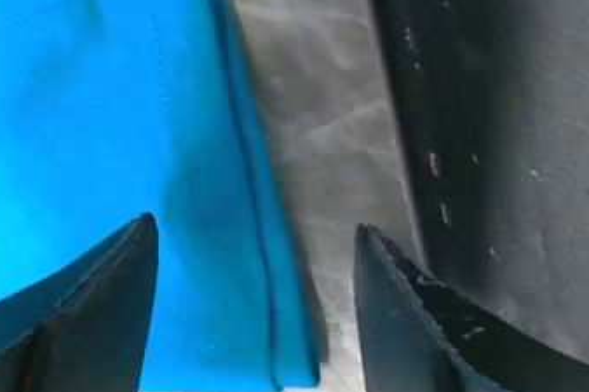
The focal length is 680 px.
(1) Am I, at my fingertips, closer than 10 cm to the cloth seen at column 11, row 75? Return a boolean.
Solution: true
